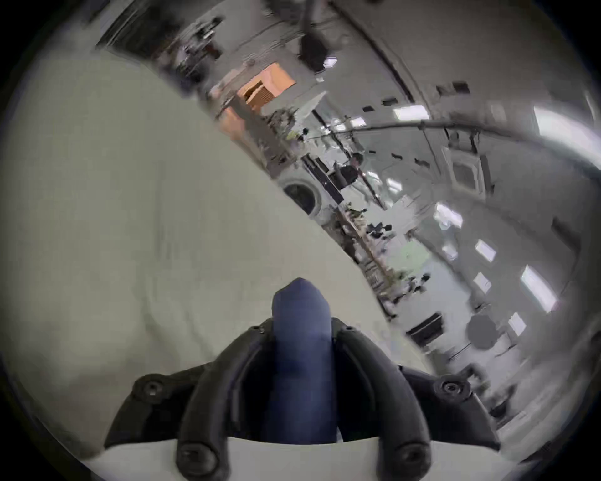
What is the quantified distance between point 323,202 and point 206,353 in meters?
1.616

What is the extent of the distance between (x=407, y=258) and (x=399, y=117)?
4100 millimetres

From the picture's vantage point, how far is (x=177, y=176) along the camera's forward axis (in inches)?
11.94

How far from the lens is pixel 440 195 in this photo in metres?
5.939

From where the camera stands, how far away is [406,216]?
6.458 m

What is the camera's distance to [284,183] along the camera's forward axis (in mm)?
1558

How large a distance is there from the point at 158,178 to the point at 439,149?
771.0 centimetres

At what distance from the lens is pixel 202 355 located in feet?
0.546

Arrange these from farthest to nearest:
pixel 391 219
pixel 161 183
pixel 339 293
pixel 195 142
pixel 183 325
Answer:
pixel 391 219 → pixel 339 293 → pixel 195 142 → pixel 161 183 → pixel 183 325

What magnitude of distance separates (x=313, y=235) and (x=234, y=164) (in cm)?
53.2

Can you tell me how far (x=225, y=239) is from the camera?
13.50 inches

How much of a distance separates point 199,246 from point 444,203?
885.3 cm

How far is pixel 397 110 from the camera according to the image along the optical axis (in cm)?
314.3

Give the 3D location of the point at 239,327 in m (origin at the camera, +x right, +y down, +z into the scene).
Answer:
(-0.093, 0.132, 0.243)

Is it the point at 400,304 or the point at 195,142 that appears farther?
the point at 400,304

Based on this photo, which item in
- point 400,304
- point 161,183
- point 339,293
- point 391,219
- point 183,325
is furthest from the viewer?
point 391,219

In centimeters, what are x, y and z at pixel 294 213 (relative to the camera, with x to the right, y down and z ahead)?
(-3.3, -14.2, 92.1)

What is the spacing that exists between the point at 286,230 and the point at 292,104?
20.605 ft

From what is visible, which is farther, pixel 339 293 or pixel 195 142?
pixel 339 293

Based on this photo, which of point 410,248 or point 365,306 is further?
point 410,248

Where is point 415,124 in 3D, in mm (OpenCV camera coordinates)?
(2851, -2913, 3212)

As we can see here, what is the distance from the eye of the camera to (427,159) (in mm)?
5787

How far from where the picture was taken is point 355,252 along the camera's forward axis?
4.669 m
